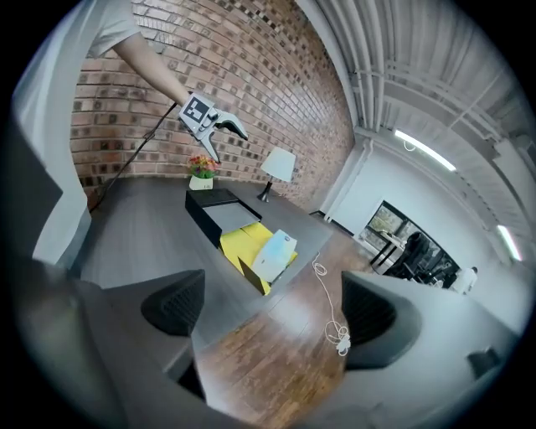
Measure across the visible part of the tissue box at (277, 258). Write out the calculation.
Physical size ≈ 7.9 cm
Edge pixels: (262, 247), (287, 265)
Size in the image = sqrt((287 - 262)^2 + (265 - 247)^2) = 31 px
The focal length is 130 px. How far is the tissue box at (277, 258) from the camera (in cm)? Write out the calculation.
Depth = focal length * physical size / size in the image = 130 * 7.9 / 31 = 33.1 cm
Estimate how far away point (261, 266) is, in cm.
33.0
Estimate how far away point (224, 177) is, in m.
0.90
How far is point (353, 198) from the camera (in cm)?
305.3
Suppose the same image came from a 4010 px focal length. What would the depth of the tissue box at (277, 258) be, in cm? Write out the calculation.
Depth = focal length * physical size / size in the image = 4010 * 7.9 / 31 = 1021.9 cm
